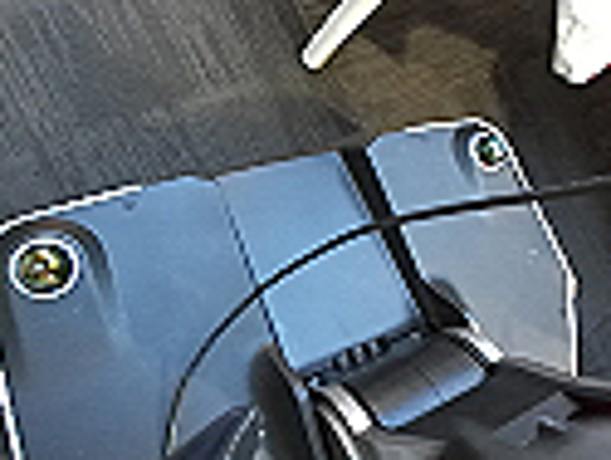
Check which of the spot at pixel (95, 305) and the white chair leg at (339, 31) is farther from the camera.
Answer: The white chair leg at (339, 31), it's more distant.
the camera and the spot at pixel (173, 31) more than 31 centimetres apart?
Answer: Yep
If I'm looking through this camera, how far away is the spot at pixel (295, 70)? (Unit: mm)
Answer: That's 832 millimetres.
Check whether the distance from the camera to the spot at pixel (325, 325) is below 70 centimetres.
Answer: Yep
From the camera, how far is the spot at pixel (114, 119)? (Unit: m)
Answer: The spot at pixel (114, 119) sits about 0.694 metres away.
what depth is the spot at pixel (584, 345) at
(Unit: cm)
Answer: That's 99.4 centimetres.
